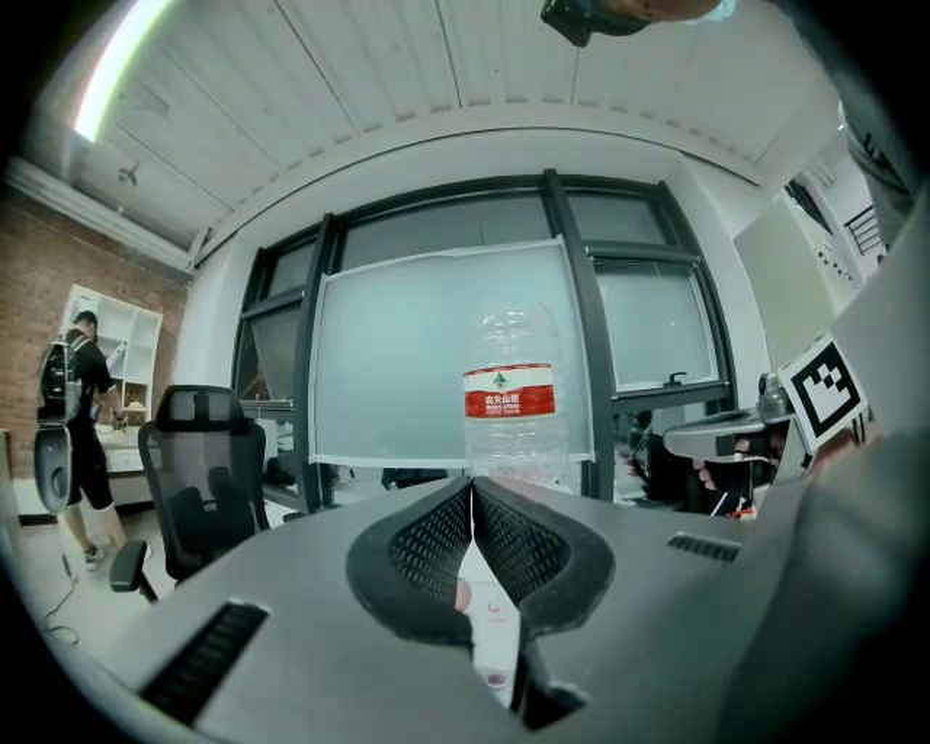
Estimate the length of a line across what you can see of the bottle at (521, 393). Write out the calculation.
True size: about 20.0 cm
Endpoints: (465, 395), (563, 392)
Size in pixels = sqrt((563 - 465)^2 + (395 - 392)^2) = 98 px
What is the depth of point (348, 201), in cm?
126.3
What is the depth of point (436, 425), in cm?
108.8
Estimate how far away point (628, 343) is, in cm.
97.9
